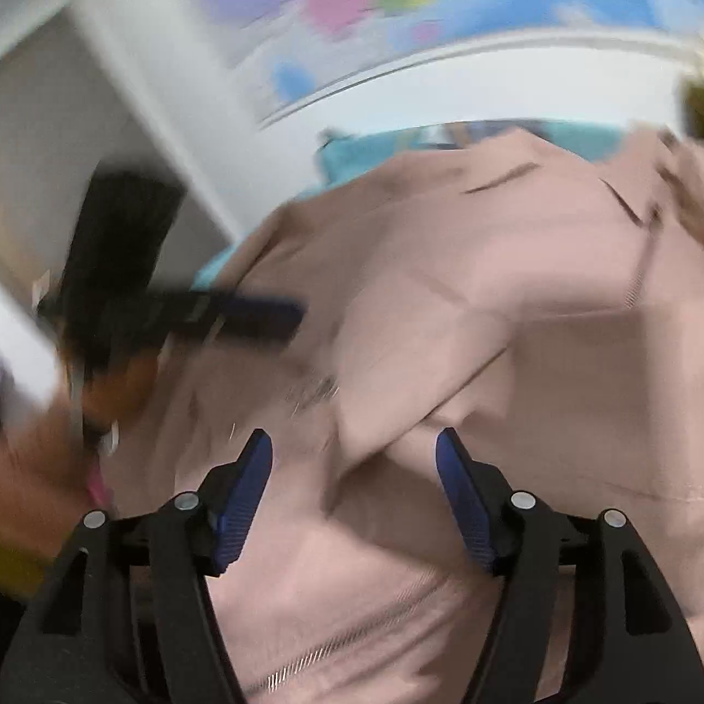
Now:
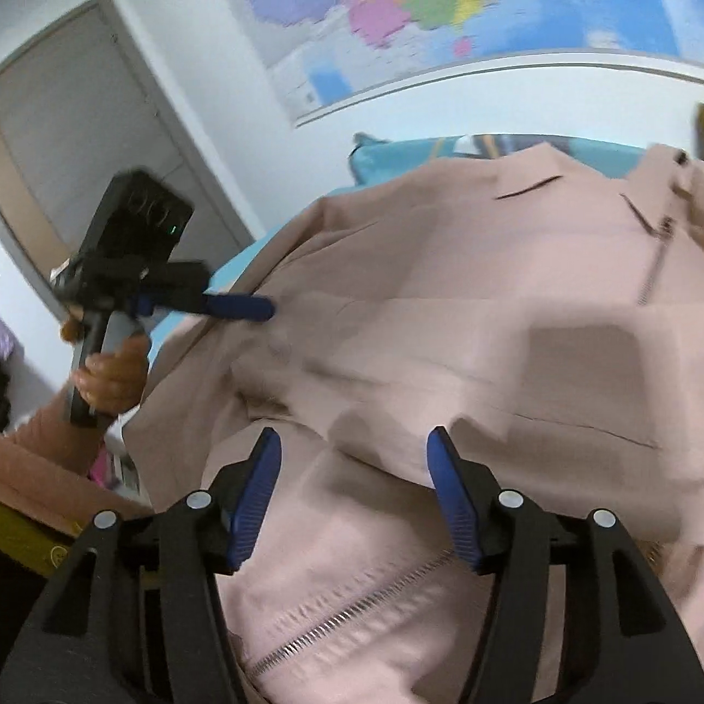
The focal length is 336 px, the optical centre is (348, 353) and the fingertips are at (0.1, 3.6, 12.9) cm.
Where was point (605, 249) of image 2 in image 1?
[586, 240]
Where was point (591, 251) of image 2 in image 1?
[571, 242]
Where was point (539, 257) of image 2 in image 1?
[516, 254]
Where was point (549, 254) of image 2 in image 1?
[528, 251]
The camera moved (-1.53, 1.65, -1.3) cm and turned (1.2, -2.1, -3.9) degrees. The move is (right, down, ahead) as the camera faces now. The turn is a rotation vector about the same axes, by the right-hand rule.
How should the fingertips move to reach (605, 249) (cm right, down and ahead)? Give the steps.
Match in image 1: (586, 240)
Lens distortion: too large to triangulate
Estimated depth: about 18.3 cm
Right of the camera: about 18.8 cm
Down from the camera: about -7.6 cm
From the fingertips = (right, down, depth) - fingertips = (18.8, -7.6, 18.3) - (0.1, 3.6, 12.9) = (18.7, -11.2, 5.4) cm
If I closed now, would that point be between the fingertips? no
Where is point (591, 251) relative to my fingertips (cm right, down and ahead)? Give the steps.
Match in image 1: (571, 242)
Lens distortion: too large to triangulate
Estimated depth: about 18.9 cm
Right of the camera: about 17.8 cm
Down from the camera: about -7.5 cm
From the fingertips = (right, down, depth) - fingertips = (17.8, -7.5, 18.9) - (0.1, 3.6, 12.9) = (17.7, -11.1, 6.0) cm
If I closed now, would that point be between the fingertips? no
